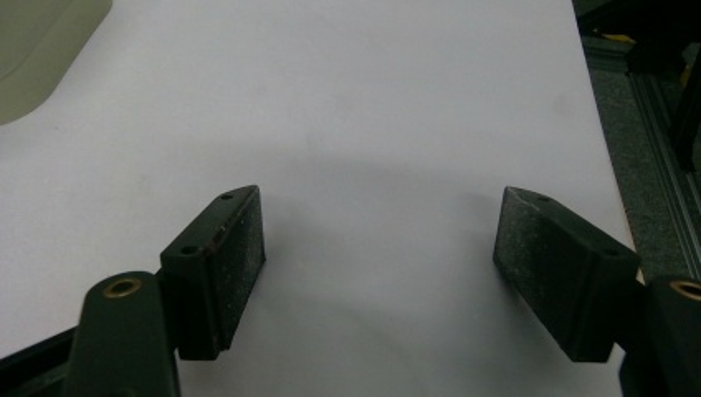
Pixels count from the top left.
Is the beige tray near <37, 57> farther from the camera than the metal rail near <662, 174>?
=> no
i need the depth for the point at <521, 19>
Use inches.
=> Depth: 6.2 in.
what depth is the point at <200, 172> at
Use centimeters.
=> 11.8 cm, roughly.
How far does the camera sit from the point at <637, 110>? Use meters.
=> I'd estimate 1.002 m.
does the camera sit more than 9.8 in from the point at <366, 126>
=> no
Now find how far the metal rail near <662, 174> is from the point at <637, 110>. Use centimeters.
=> Roughly 20.9 cm.
